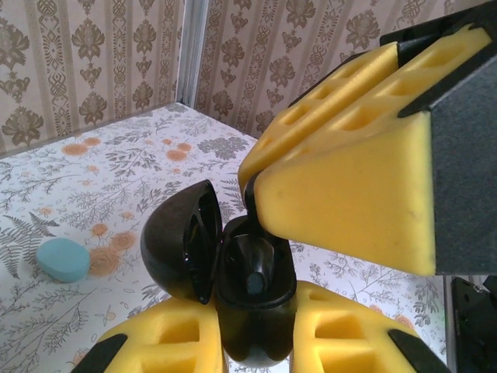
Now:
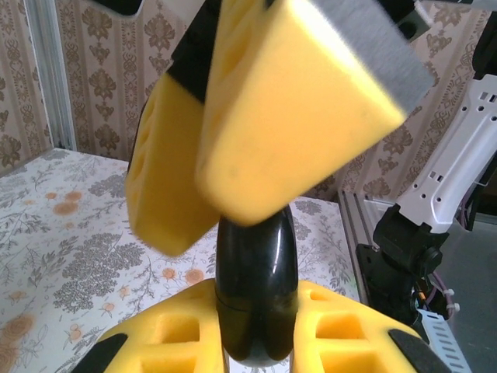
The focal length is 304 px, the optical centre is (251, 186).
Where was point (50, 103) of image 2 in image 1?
[183, 61]
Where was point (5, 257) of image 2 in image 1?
[123, 182]
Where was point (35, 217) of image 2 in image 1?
[151, 156]
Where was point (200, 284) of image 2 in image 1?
moved
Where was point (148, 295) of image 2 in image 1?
hidden
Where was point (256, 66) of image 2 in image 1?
moved
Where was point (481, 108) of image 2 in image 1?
out of view
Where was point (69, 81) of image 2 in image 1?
[204, 45]
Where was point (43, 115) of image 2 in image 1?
[176, 71]
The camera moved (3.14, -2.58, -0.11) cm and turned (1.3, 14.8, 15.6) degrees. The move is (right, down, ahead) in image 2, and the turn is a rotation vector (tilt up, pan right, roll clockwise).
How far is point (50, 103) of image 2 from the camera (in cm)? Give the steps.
In image 1: (183, 61)
Lens distortion: small
With the camera's turn undone = (183, 61) rotated by (-1.3, -14.8, -15.6) degrees = (60, 92)
Shift in y = 92 − 103 = -11 px
Pixels from centre = 92 − 186 = -94 px
Depth = (focal length × move down − pixels from centre × move ahead) ÷ shift = (304 × (-2.58) − (-94) × (-0.11)) ÷ (-11) = (-784.32 − 10.34) ÷ (-11) = -794.66 ÷ (-11) = 72.2 cm
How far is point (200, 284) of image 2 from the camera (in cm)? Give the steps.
In image 1: it moved, so can't triangulate
Depth ≈ 8.1 cm
